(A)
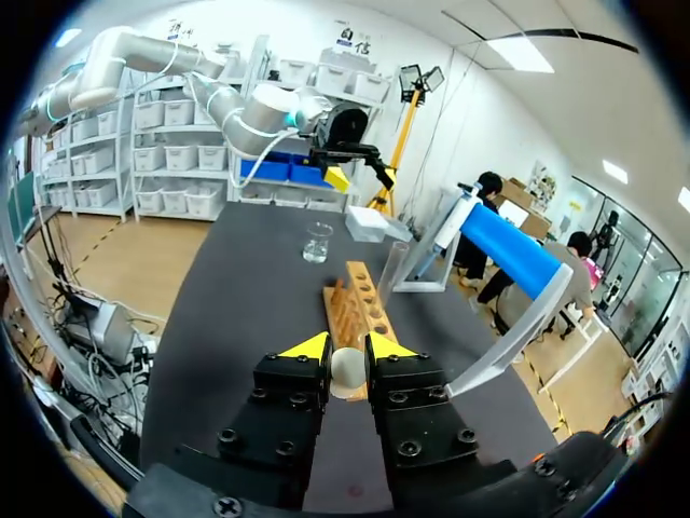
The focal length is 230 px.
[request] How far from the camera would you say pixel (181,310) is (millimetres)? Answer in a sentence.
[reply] The camera is separated from pixel (181,310) by 320 millimetres.
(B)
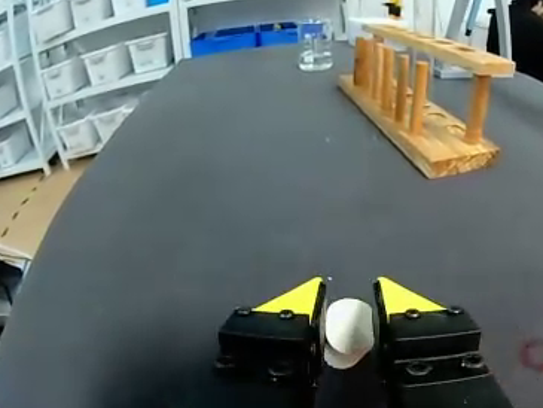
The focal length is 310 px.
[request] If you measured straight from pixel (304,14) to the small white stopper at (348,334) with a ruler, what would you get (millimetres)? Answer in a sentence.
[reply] Going straight from pixel (304,14) to the small white stopper at (348,334) covers 2519 millimetres.
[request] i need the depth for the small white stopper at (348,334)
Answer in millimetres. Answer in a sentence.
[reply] Looking through the camera, the small white stopper at (348,334) is about 96 millimetres away.
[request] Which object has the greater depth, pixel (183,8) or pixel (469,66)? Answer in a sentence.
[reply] Between pixel (183,8) and pixel (469,66), the greater distance from the camera belongs to pixel (183,8).
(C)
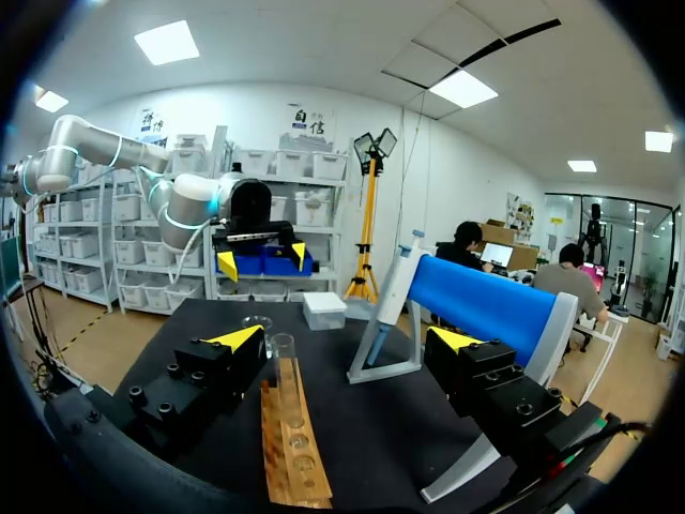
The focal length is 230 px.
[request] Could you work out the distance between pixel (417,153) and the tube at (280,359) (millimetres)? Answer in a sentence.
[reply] From pixel (417,153) to the tube at (280,359) it is 3018 millimetres.
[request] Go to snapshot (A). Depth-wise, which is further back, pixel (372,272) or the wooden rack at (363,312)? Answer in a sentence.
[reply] Ranking pixel (372,272) and the wooden rack at (363,312) by depth, the farther comes out as pixel (372,272).
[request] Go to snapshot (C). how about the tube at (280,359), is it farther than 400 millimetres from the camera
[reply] no
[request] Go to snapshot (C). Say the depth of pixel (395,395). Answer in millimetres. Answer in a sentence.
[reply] Pixel (395,395) sits 355 millimetres from the camera.
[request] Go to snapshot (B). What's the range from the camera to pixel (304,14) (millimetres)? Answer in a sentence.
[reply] The camera depth at pixel (304,14) is 2113 millimetres.
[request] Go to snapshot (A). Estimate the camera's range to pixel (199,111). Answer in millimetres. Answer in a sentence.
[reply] The camera is separated from pixel (199,111) by 1340 millimetres.
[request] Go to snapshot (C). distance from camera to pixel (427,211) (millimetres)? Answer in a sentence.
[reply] Along the camera's viewing axis, pixel (427,211) is 2843 millimetres out.
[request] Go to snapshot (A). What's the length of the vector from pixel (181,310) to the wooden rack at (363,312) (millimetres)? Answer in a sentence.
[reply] The direct distance between pixel (181,310) and the wooden rack at (363,312) works out to 325 millimetres.
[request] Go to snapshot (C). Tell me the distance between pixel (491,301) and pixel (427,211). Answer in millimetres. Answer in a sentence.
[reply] The Euclidean distance from pixel (491,301) to pixel (427,211) measures 2859 millimetres.
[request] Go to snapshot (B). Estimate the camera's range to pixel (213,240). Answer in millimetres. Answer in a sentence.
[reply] The estimated depth of pixel (213,240) from the camera is 185 millimetres.
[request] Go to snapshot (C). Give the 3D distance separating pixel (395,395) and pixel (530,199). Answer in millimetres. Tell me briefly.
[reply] Straight-line distance, pixel (395,395) to pixel (530,199): 5337 millimetres.
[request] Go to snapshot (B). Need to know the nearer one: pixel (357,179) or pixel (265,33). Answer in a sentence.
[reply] In the depth comparison of pixel (357,179) and pixel (265,33), the closer one is pixel (357,179).
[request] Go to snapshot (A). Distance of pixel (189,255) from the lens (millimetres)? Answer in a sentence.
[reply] Looking through the camera, pixel (189,255) is about 1516 millimetres away.
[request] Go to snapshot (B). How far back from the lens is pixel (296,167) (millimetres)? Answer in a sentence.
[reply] The camera depth at pixel (296,167) is 238 millimetres.
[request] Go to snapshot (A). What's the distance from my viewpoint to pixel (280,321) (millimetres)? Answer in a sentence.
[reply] In camera coordinates, pixel (280,321) has a depth of 381 millimetres.
